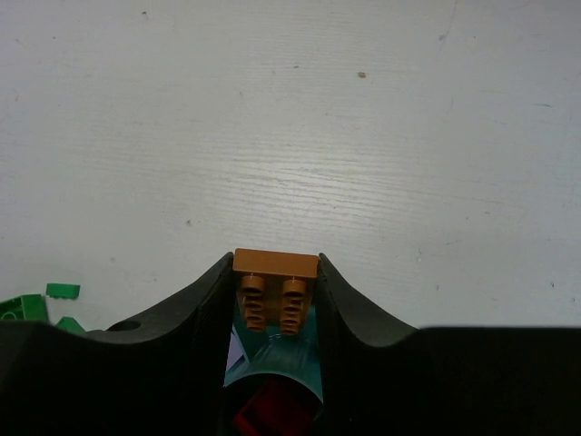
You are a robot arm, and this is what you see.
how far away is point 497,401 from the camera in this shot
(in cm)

3 centimetres.

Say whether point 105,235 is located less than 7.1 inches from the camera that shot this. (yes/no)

No.

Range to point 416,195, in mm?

277 millimetres.

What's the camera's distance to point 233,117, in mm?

300 millimetres.

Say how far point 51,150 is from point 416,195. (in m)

0.32 metres.

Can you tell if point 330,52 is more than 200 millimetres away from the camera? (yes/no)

Yes.

